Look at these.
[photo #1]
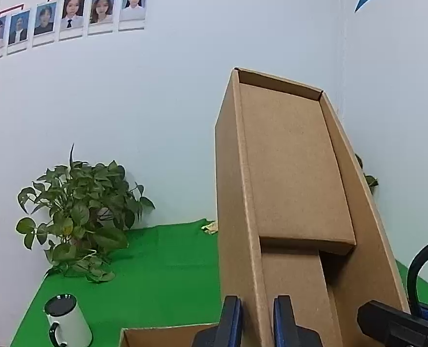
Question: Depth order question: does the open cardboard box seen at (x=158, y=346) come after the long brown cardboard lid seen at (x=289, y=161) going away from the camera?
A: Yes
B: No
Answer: A

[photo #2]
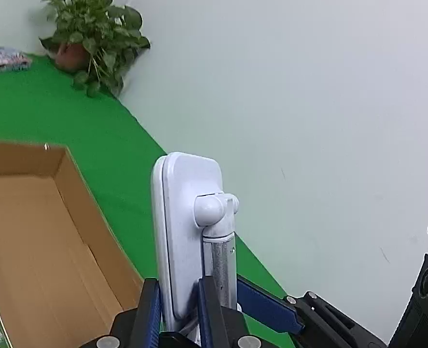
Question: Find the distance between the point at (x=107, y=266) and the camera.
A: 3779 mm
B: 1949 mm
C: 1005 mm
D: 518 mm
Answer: D

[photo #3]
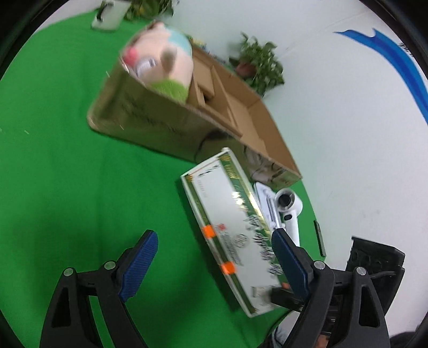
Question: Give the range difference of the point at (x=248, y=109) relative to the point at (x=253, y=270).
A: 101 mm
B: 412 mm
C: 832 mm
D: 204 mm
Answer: B

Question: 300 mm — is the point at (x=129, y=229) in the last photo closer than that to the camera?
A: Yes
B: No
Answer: A

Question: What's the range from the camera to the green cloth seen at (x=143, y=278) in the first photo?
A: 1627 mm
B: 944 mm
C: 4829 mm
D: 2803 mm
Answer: B

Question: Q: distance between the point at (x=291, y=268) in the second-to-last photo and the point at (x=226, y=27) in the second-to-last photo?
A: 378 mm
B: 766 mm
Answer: B

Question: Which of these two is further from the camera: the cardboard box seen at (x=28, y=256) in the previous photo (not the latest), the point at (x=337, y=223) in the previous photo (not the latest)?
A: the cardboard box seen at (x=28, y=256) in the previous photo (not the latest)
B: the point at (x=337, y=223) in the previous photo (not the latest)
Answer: B

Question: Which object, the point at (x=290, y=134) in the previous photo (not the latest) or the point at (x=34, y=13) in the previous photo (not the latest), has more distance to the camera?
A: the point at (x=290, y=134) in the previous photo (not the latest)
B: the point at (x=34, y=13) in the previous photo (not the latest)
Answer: B

